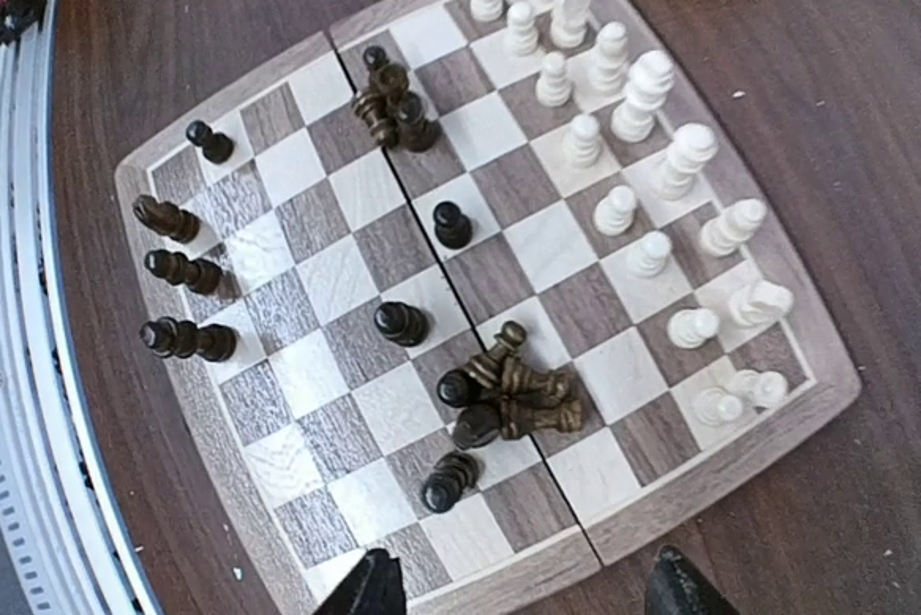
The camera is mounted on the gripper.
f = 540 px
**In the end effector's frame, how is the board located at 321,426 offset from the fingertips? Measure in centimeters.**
In the end effector's own frame, reaching the board located at 321,426 takes a move of 8 cm left, 5 cm down and 11 cm forward.

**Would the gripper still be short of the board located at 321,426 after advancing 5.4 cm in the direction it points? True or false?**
true

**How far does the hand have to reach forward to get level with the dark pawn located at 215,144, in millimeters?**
I'd say 170 mm.

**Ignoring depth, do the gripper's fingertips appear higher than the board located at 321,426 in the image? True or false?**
False.

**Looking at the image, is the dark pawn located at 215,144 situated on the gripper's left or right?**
Left, no doubt.

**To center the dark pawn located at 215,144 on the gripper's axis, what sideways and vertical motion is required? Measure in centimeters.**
Move the gripper 14 cm left and 6 cm up.

